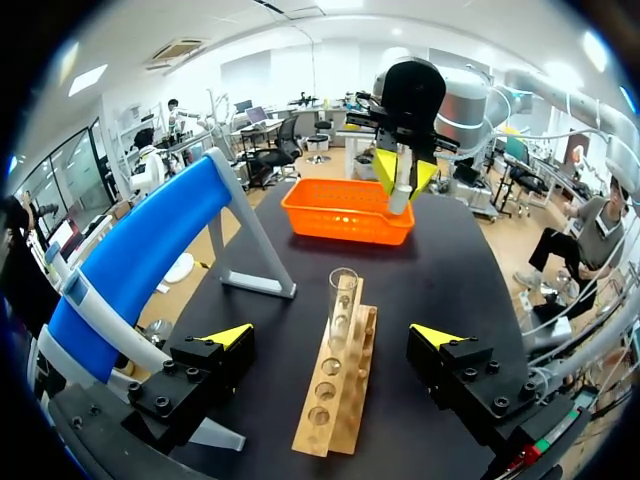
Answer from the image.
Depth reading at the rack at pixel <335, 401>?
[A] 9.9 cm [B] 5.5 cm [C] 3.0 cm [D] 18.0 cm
[D] 18.0 cm

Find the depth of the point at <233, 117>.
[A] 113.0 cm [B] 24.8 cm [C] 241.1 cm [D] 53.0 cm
[C] 241.1 cm

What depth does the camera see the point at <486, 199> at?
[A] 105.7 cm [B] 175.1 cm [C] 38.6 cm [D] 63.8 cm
[B] 175.1 cm

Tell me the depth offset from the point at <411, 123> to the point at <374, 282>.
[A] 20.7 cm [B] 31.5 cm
[A] 20.7 cm

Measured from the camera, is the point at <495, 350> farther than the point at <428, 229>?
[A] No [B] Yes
[A] No

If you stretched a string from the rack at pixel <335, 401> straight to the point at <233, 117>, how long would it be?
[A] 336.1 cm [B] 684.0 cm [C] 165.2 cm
[A] 336.1 cm

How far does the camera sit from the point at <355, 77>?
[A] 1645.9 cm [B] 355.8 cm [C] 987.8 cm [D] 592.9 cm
[B] 355.8 cm

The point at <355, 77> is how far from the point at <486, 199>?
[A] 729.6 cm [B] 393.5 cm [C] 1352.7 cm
[B] 393.5 cm

